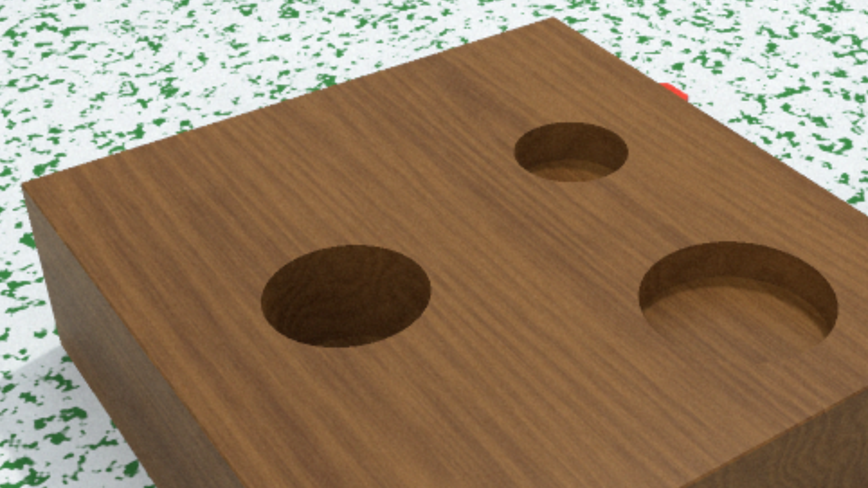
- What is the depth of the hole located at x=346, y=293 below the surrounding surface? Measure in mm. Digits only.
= 28
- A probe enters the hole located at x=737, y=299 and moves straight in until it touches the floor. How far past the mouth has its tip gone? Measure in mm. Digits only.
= 11
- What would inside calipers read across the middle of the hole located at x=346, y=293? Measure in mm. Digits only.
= 39
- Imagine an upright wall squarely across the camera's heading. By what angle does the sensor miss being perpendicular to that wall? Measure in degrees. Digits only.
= 55
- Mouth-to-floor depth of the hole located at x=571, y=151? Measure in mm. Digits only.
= 12
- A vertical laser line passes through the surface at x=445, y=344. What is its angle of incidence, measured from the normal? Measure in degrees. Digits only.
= 0
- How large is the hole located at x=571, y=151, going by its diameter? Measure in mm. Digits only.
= 31
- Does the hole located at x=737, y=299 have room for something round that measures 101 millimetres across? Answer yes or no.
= no
